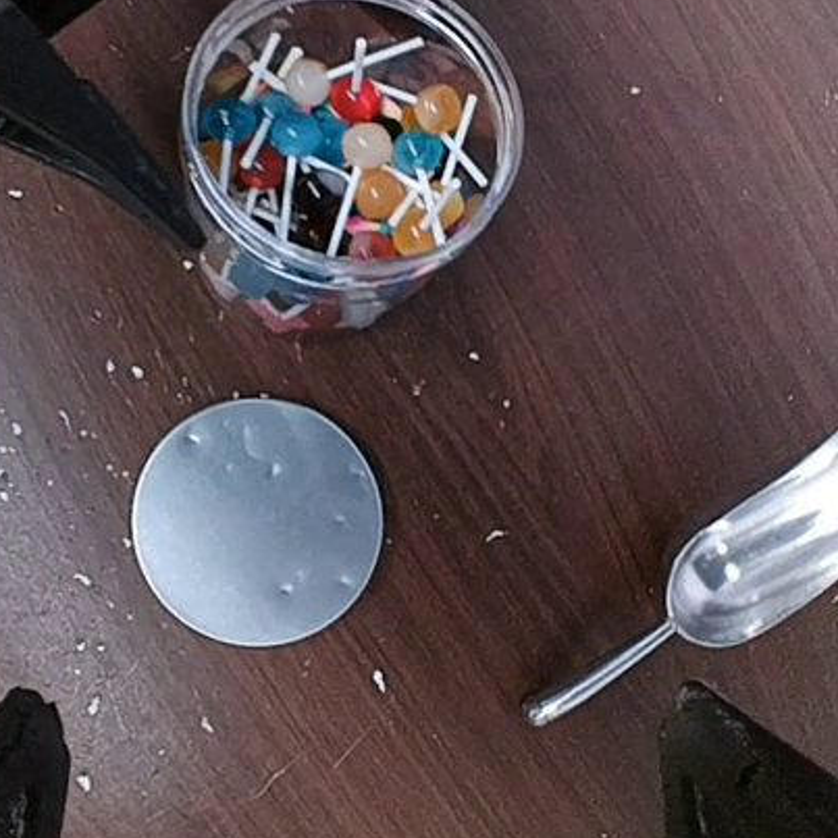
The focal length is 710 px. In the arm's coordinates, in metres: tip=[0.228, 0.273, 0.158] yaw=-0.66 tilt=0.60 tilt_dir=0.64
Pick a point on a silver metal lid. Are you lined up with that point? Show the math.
Silver metal lid: pixel (258, 520)
Spot straight below the gripper: (286, 591)
Error right in the image ≈ -0.008 m
Error up in the image ≈ 0.024 m
Image right, in the arm's axes = (cos(yaw), sin(yaw)) = (cos(-0.66), sin(-0.66)) = (0.790, -0.613)
Image up, in the arm's axes = (-sin(yaw), cos(yaw)) = (0.613, 0.790)
Move = error right × image right + error up × image up = -0.008 × (0.790, -0.613) + 0.024 × (0.613, 0.790) = (0.008, 0.024) m
Target = tip + move = (0.228, 0.273) + (0.008, 0.024) = (0.236, 0.297) m
Distance to move = √(0.008² + 0.024²) = 0.025 m
Lined up (within 0.02 m)? 0.025 ≥ 0.02, so no
